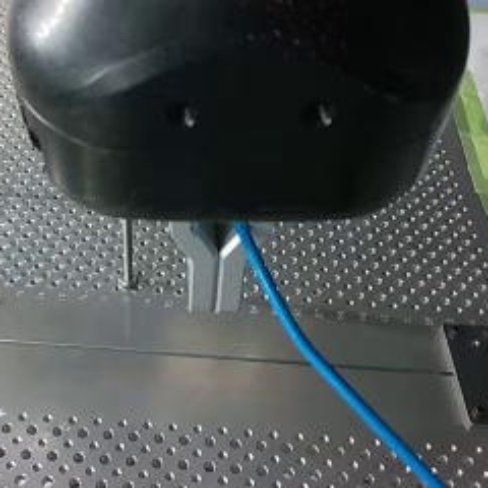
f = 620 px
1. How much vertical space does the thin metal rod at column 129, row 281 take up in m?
0.050 m
